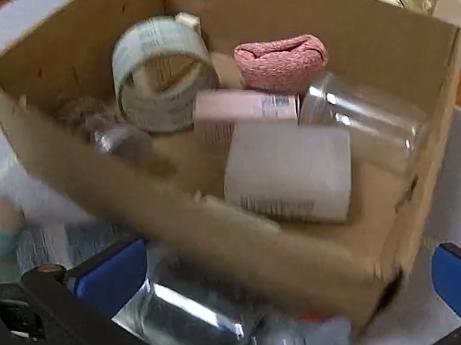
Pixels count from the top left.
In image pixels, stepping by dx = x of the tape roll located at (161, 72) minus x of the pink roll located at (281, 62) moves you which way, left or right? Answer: Left
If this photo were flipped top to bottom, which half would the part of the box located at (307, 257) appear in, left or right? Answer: Right
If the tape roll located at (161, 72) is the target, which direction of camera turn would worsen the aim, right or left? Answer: Right
